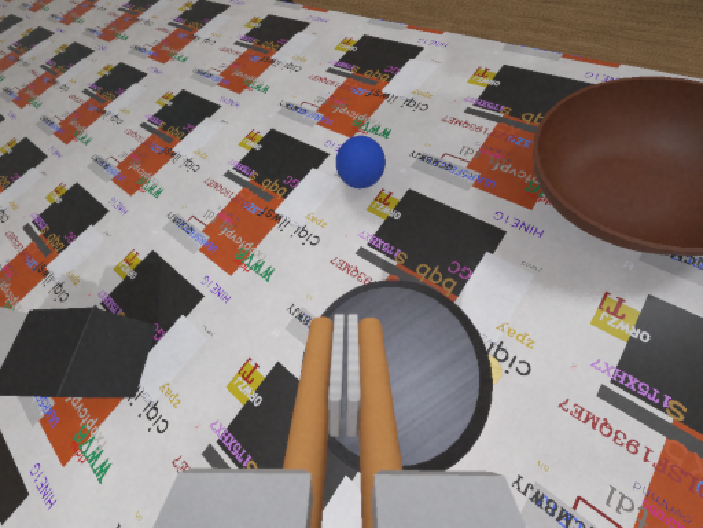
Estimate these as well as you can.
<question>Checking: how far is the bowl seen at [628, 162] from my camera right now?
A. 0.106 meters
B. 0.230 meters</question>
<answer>B</answer>
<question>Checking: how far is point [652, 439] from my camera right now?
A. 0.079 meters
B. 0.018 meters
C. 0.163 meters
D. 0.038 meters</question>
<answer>C</answer>
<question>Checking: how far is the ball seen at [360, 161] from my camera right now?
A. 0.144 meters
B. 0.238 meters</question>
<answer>B</answer>
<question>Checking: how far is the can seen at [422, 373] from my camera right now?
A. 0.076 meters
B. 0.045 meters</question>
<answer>A</answer>
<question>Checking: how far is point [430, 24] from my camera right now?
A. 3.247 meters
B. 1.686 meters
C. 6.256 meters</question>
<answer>B</answer>
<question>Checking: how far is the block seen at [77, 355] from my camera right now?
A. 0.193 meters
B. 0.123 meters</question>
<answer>A</answer>
